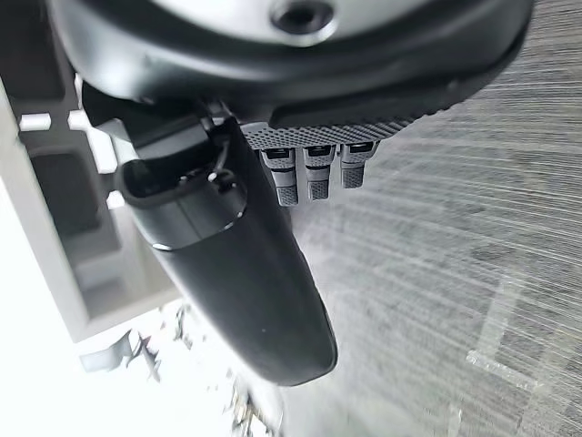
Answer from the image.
Judging by eye, pixel x=233, y=22 is 47 millimeters from the camera.
The depth at pixel x=455, y=224 is 559 millimeters.
The distance from the camera to pixel x=501, y=272 comes out to 508 millimeters.
Measured from the camera, pixel x=461, y=320 is 585 millimeters away.
